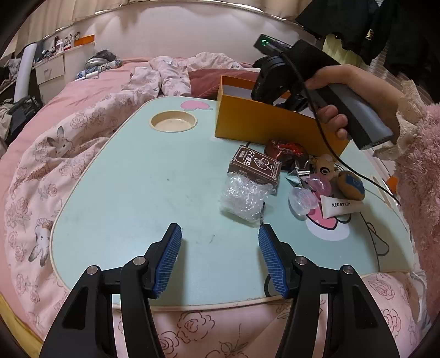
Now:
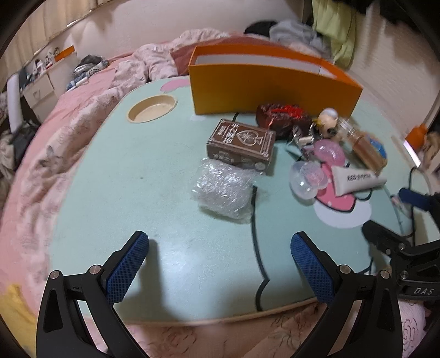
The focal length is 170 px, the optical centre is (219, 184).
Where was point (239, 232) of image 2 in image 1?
[252, 233]
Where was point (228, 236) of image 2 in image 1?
[243, 235]
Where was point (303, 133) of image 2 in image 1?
[300, 167]
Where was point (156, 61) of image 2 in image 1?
[170, 75]
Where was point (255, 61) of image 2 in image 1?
hidden
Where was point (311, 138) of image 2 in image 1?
[308, 171]
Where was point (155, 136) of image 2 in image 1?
[179, 147]
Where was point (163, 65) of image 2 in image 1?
[177, 81]
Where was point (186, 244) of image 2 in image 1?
[209, 238]
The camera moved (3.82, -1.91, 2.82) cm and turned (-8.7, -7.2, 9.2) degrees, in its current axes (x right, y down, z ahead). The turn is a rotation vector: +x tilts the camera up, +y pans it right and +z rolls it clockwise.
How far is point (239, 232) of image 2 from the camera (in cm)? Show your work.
Match in image 1: (252, 233)
Lens distortion: small
Corrected for the turn = (252, 233) rotated by (8.7, 7.2, -9.2) degrees = (279, 200)
Parallax in x = 279 - 239 = 40 px
Pixels from centre = 279 - 219 = 60 px
Depth = (focal length · move right - pixels from centre · move ahead) / parallax = (170 · 3.82 - 60 · 2.82) / 40 = (649.4 - 169.2) / 40 = 480.2 / 40 = 12.0 cm
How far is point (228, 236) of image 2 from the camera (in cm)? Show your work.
Match in image 1: (243, 235)
Lens distortion: small
Corrected for the turn = (243, 235) rotated by (8.7, 7.2, -9.2) degrees = (270, 203)
Parallax in x = 270 - 228 = 42 px
Pixels from centre = 270 - 219 = 51 px
Depth = (focal length · move right - pixels from centre · move ahead) / parallax = (170 · 3.82 - 51 · 2.82) / 42 = (649.4 - 143.82) / 42 = 505.58 / 42 = 12.0 cm
